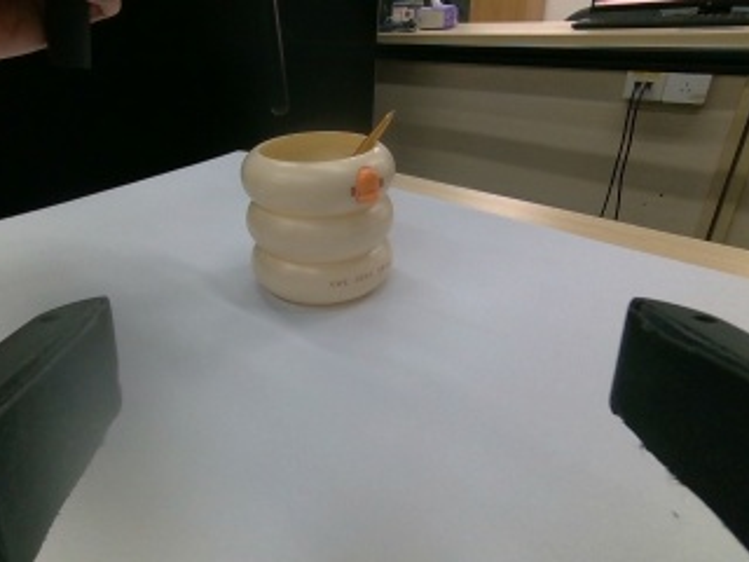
Do you know how wide the cream holder at <319, 214> is?
A. 3.8 in B. 2.3 in
A. 3.8 in

